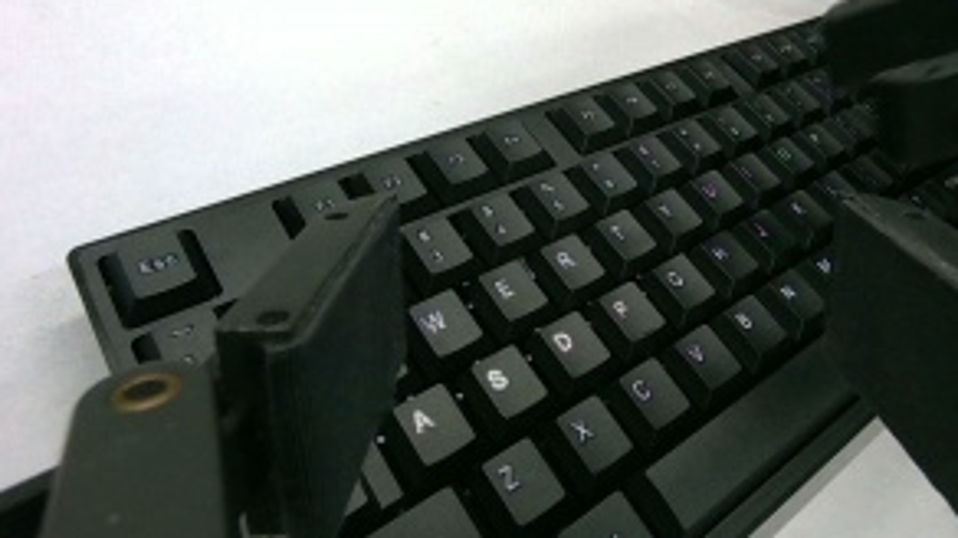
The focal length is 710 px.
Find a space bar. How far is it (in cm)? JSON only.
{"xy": [697, 480], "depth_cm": 15.5}
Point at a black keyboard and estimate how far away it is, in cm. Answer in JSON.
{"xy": [624, 401], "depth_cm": 16.3}
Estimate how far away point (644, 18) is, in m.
0.301
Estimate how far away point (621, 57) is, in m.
0.276
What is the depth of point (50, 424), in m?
0.139
